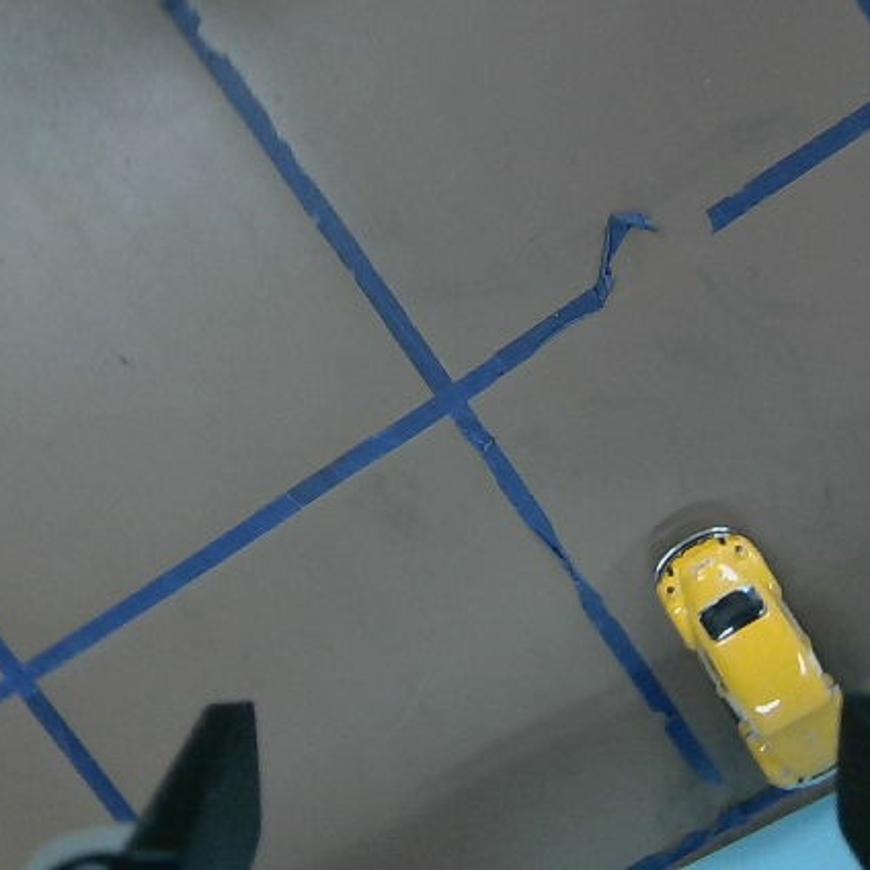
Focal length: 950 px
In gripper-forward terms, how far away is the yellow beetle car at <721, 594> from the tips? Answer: Approximately 23.6 centimeters.
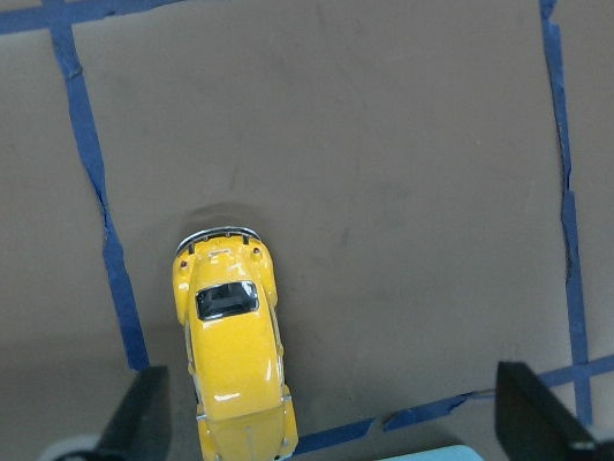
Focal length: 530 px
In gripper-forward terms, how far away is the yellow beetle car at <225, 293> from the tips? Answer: Approximately 7.9 centimeters.
